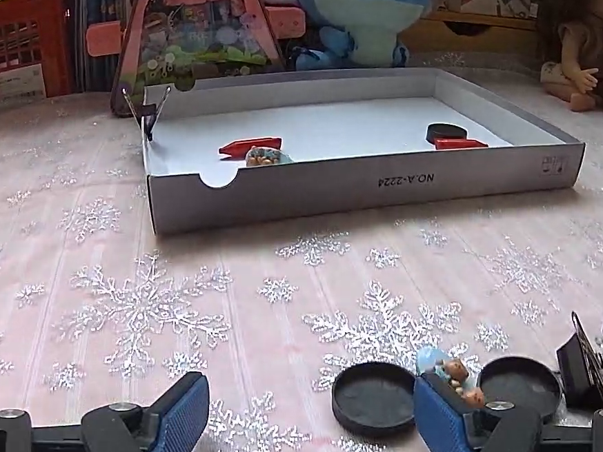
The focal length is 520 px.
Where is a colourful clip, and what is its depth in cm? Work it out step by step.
Pixel: (235, 148)
Edges: (220, 153), (281, 142)
Span in the image = √((281 - 220)² + (153 - 142)²) = 62 px
True span ≈ 4.5 cm
Depth = focal length × true span / span in the image = 520 × 4.5 / 62 = 37.7 cm
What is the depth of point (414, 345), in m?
0.21
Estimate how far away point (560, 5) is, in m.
0.57
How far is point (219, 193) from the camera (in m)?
0.27
